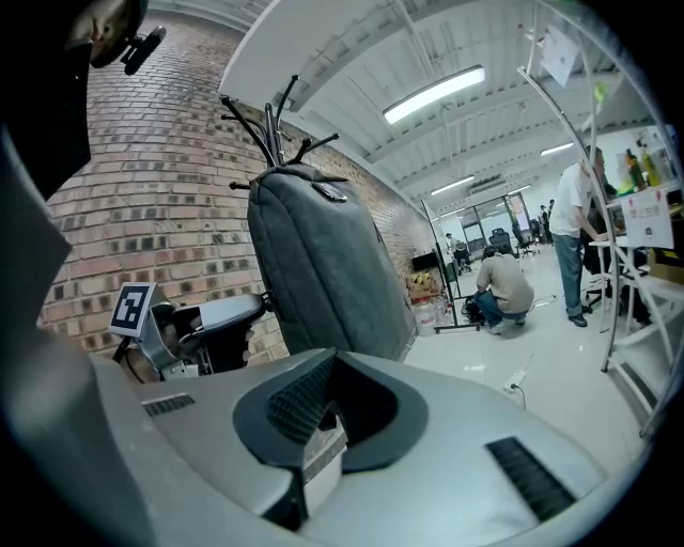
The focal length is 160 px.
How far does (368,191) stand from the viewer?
183.6 centimetres

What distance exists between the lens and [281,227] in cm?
19.9

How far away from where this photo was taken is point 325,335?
0.187 m

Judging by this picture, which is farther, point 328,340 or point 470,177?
point 470,177

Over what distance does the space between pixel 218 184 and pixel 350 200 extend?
73.0 centimetres

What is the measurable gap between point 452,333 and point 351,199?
2.253 m

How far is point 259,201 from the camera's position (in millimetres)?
204

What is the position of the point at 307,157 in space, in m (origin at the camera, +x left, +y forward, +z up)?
(0.256, 1.129, 0.921)

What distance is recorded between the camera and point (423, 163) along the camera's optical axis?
8.827 feet

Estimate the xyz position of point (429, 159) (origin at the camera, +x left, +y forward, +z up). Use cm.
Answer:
(-177.2, 254.4, 219.8)

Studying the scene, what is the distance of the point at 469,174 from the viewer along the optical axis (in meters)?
2.918

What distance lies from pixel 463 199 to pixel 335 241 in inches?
208.11

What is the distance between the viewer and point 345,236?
22.7 centimetres

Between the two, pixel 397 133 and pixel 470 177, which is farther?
pixel 470 177

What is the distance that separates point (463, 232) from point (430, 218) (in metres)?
3.252

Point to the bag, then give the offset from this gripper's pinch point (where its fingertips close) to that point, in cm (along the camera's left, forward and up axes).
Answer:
(321, 267), offset (1.5, 8.8, 5.8)

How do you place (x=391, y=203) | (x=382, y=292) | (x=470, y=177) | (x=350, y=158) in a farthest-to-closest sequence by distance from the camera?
(x=470, y=177) → (x=391, y=203) → (x=350, y=158) → (x=382, y=292)

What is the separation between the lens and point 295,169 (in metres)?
0.256
